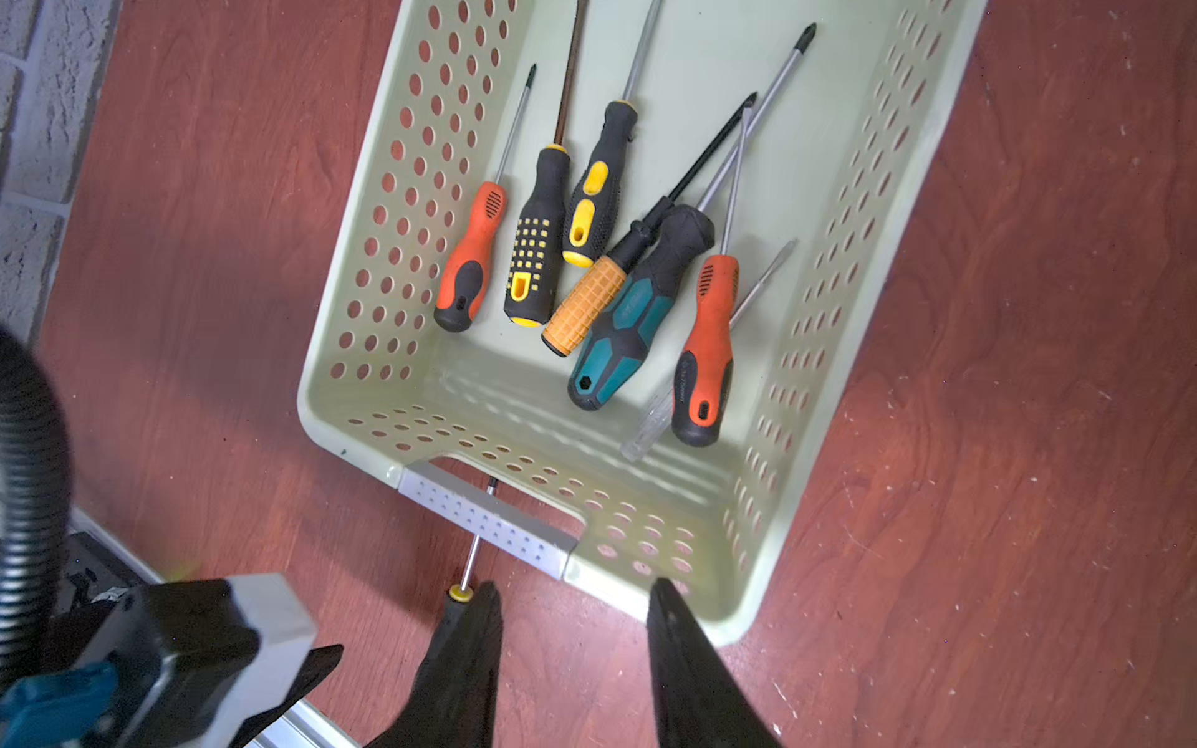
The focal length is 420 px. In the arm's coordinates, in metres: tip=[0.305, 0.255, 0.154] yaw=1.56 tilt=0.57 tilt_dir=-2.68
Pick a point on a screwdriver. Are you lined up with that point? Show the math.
Screwdriver: at (467, 268)
Going straight down, the gripper lands at: (647, 471)
Gap right in the picture: about -0.097 m
Gap up in the picture: about 0.107 m
Picture right, in the arm's axes = (cos(yaw), sin(yaw)) = (cos(1.56), sin(1.56)) = (0.011, 1.000)
Picture up, in the arm's axes = (-sin(yaw), cos(yaw)) = (-1.000, 0.011)
Move = gap right * picture right + gap up * picture up = -0.097 * (0.011, 1.000) + 0.107 * (-1.000, 0.011) = (-0.108, -0.096) m
Goal = tip + move = (0.305, 0.255) + (-0.108, -0.096) = (0.197, 0.159) m
Distance to move = sqrt((-0.108)^2 + (-0.096)^2) = 0.144 m
Lined up (within 0.02 m)? 0.144 >= 0.02, so no
